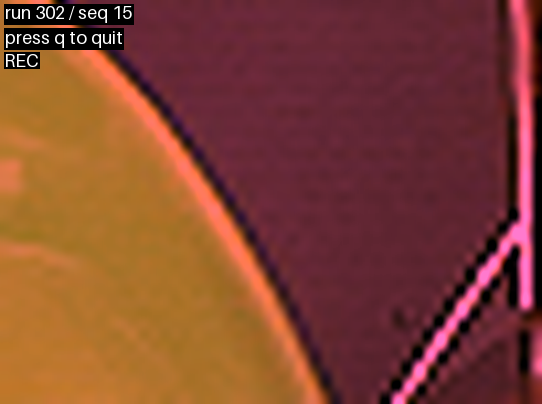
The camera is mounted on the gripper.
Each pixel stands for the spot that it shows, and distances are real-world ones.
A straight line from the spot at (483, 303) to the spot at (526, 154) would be sixty-three millimetres long.
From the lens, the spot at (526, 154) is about four hundred seven millimetres away.
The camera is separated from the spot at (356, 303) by four hundred millimetres.
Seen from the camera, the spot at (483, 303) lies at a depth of three hundred ninety-seven millimetres.
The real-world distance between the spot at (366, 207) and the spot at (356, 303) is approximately forty-one millimetres.
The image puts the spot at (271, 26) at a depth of four hundred thirty-four millimetres.
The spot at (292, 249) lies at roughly four hundred ten millimetres from the camera.
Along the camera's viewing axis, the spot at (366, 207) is four hundred nine millimetres out.
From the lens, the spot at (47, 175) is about one hundred forty-nine millimetres away.
